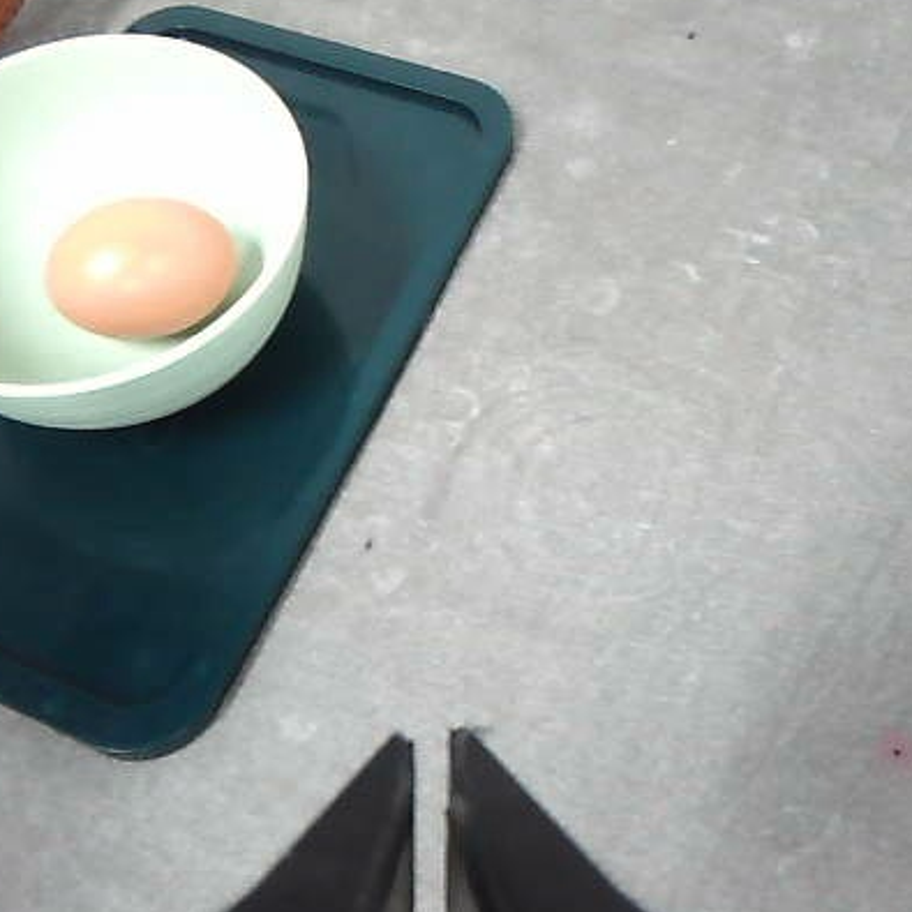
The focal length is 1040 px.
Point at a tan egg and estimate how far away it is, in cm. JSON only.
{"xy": [144, 268], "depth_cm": 31.4}
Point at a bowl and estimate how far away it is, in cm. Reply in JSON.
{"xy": [65, 222], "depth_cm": 35.0}
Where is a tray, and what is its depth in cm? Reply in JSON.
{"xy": [19, 592], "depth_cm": 31.5}
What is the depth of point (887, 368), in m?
0.333
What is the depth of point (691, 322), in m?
0.345
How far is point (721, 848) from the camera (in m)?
0.276
